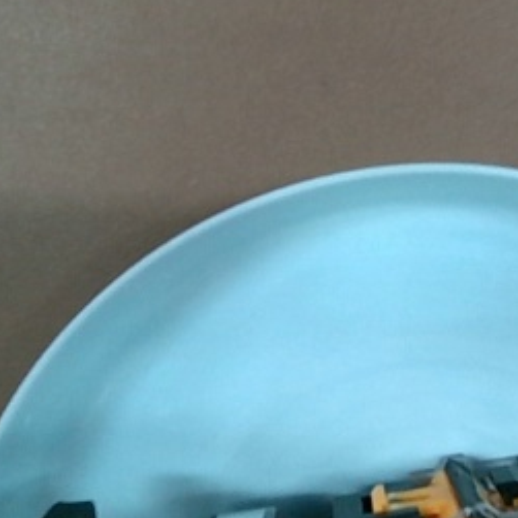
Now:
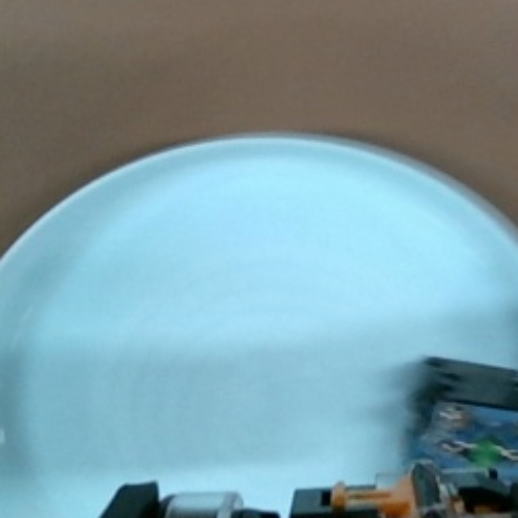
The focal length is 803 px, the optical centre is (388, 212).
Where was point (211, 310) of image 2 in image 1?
[361, 418]
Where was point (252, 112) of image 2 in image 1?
[453, 145]
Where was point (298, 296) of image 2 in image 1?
[485, 411]
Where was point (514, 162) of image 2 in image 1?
out of view
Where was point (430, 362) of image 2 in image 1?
out of view
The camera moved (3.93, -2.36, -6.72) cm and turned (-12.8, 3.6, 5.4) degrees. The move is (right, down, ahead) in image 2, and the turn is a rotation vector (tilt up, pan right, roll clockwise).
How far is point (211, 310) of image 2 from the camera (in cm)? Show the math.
Match in image 1: (361, 418)
Lens distortion: small
Corrected for the turn = (361, 418) rotated by (12.8, -3.6, -5.4) degrees = (323, 239)
Disparity in x = 323 − 211 = 112 px
Pixels from centre = 323 − 388 = -65 px
Depth = (focal length × move right − pixels from centre × move ahead) ÷ disparity = (803 × 3.93 − (-65) × (-6.72)) ÷ 112 = (3155.79 − 436.8) ÷ 112 = 2718.99 ÷ 112 = 24.3 cm
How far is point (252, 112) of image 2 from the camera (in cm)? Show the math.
Match in image 1: (453, 145)
Lens distortion: small
Corrected for the turn = (453, 145) rotated by (12.8, -3.6, -5.4) degrees = (388, -45)
Disparity in y = -45 − 112 = -157 px
Pixels from centre = -45 − 212 = -257 px
Depth = (focal length × move down − pixels from centre × move ahead) ÷ disparity = (803 × (-2.36) − (-257) × (-6.72)) ÷ (-157) = (-1895.08 − 1727.04) ÷ (-157) = -3622.12 ÷ (-157) = 23.1 cm
